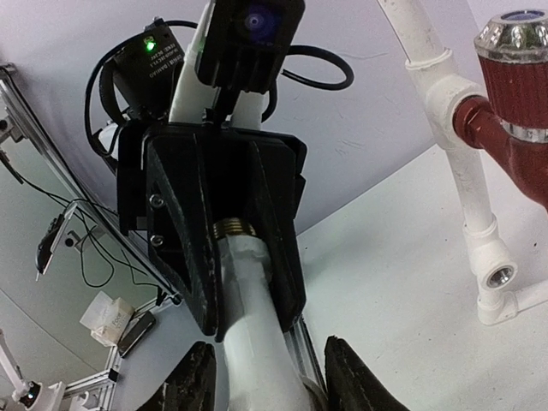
The distance from the camera to pixel [406, 203] is 55.1 cm.
In camera coordinates, pixel [342, 74] has a depth of 57.0 cm.
Measured from the camera, pixel [324, 289] is 50.7 cm away.
